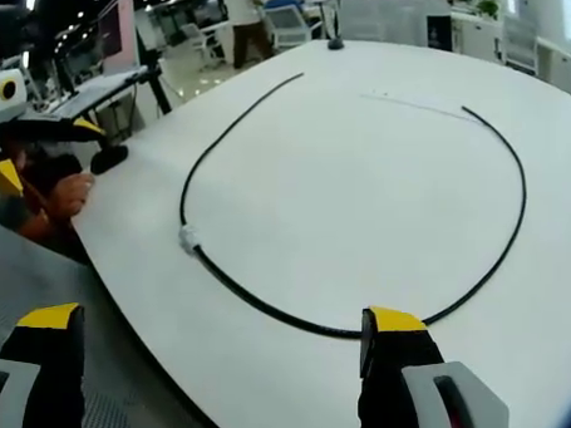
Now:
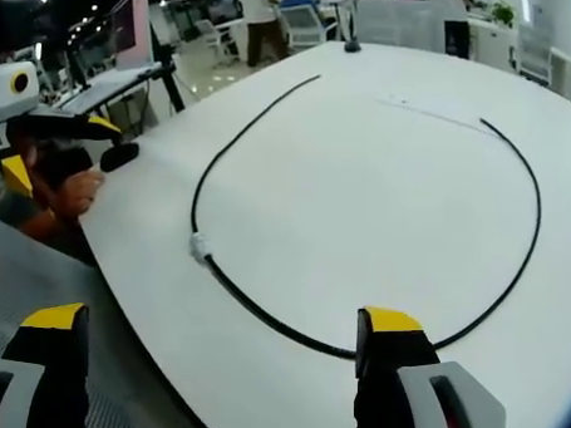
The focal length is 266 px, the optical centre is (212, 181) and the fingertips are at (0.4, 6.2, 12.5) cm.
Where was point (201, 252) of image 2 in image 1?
[190, 244]
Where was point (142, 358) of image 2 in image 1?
[141, 355]
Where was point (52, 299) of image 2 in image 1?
[47, 299]
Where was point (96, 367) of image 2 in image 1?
[92, 366]
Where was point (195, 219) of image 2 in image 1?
[183, 212]
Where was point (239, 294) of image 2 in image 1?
[228, 281]
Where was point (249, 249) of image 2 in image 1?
[236, 239]
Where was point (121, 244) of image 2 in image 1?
[114, 242]
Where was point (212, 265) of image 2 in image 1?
[201, 255]
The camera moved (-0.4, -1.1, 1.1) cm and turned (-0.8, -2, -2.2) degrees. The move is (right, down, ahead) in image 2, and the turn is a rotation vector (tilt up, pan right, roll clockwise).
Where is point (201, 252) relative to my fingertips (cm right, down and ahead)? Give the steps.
Match in image 1: (190, 244)
Lens distortion: small
Without the rotation = (190, 244) rotated by (0.8, 2, 2.2) degrees = (197, 239)
Parallax in y = 239 − 252 = -13 px
Pixels from centre = 239 − 181 = 58 px
Depth = (focal length × move down − pixels from centre × move ahead) ÷ parallax = (266 × (-1.1) − 58 × 1.1) ÷ (-13) = (-292.6 − 63.8) ÷ (-13) = -356.4 ÷ (-13) = 27.4 cm
Right of the camera ≈ -1.2 cm
Down from the camera ≈ 7.6 cm
Offset = (right, down, depth) − fingertips = (-1.2, 7.6, 27.4) − (0.4, 6.2, 12.5) = (-1.6, 1.4, 14.9) cm
Between the fingers? no
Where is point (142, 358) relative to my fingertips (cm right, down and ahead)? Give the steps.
Match in image 1: (141, 355)
Lens distortion: too large to triangulate
Estimated depth ≈ 21.7 cm
Right of the camera ≈ -7.0 cm
Down from the camera ≈ 17.8 cm
Offset = (right, down, depth) − fingertips = (-7.0, 17.8, 21.7) − (0.4, 6.2, 12.5) = (-7.4, 11.6, 9.2) cm
Between the fingers? no
